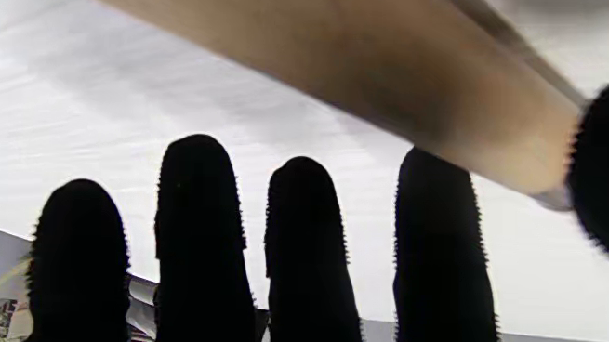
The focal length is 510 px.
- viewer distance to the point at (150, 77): 14.5 cm
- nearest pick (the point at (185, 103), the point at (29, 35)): the point at (29, 35)
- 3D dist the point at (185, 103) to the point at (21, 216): 23.0 cm
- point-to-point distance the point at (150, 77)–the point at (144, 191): 10.9 cm
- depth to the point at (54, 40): 13.2 cm
